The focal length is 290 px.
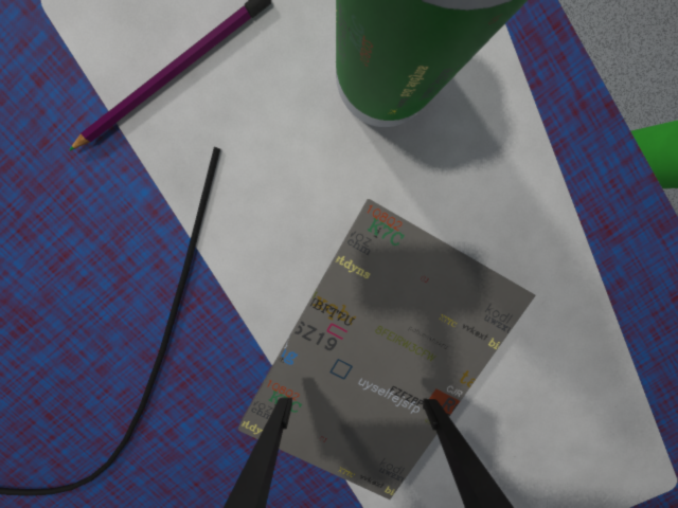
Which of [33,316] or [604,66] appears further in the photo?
[604,66]

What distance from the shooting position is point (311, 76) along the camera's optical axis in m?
0.17

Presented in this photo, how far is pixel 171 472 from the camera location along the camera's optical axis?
8.71 inches

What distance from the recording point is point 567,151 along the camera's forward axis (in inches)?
7.14

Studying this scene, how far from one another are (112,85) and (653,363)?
40.2 cm

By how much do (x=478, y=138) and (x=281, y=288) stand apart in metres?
0.16

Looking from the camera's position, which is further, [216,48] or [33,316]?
[33,316]

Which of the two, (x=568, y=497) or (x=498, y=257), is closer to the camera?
(x=498, y=257)

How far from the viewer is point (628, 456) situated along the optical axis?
22.2 cm

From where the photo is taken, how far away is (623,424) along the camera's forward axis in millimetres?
217

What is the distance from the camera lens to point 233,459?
0.721 ft

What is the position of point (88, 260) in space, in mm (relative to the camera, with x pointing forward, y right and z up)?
(190, -164, -5)

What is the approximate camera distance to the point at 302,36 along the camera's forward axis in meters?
0.17

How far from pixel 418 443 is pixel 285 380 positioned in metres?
0.10

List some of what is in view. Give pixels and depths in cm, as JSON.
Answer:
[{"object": "book", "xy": [385, 350], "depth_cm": 19.1}, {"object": "pencil", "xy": [172, 70], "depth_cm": 16.2}]

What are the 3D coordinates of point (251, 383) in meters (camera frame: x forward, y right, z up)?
(0.208, -0.063, -0.093)

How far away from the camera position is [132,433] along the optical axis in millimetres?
214

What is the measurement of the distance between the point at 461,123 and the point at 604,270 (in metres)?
0.14
